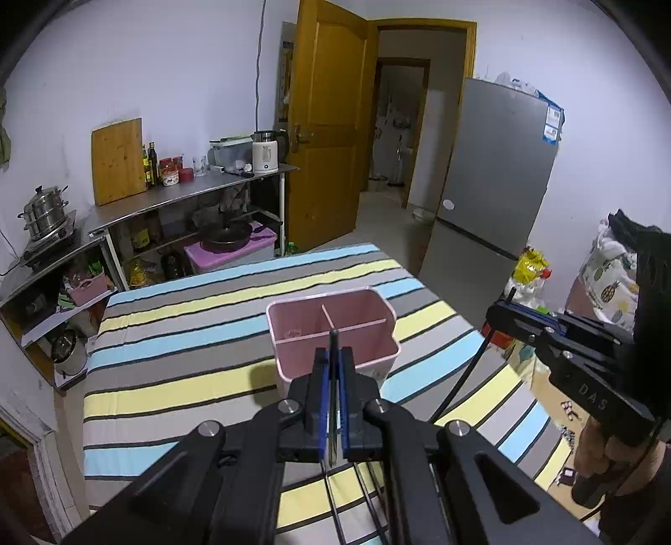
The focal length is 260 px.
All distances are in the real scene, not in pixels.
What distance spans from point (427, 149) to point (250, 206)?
218.1 centimetres

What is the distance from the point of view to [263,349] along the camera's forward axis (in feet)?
1.343

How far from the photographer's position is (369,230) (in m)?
2.452

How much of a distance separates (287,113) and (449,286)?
1.446 m

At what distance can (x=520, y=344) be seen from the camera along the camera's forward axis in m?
0.918

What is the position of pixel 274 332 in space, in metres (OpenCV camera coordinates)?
(-0.066, 0.052, 0.293)

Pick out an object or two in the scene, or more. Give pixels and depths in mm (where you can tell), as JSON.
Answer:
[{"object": "grey fridge", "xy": [495, 176], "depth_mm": 911}, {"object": "striped tablecloth", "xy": [175, 336], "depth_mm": 404}, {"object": "dark chopstick", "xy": [334, 377]}, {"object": "pink divided caddy", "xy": [300, 355], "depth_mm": 299}]

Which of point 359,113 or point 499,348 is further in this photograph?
point 359,113

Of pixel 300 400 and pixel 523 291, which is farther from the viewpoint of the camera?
pixel 523 291

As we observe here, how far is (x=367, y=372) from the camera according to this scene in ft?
0.964

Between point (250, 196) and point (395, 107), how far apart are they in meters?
3.017

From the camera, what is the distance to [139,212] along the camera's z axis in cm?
84.7

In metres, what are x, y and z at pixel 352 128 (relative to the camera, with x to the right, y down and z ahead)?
(0.160, -1.217, 1.690)

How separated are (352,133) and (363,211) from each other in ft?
3.841

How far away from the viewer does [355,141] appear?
1.794 m

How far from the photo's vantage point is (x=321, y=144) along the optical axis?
61.58 inches

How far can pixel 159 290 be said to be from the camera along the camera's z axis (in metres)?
0.516

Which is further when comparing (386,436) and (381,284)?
(381,284)
